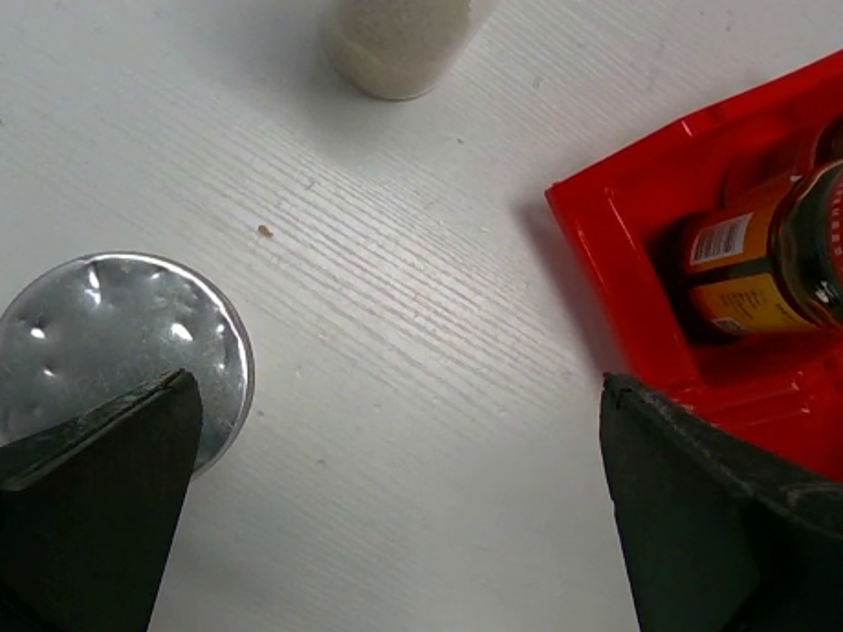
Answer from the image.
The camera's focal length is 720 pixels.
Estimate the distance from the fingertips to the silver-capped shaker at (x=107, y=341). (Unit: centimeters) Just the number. 6.6
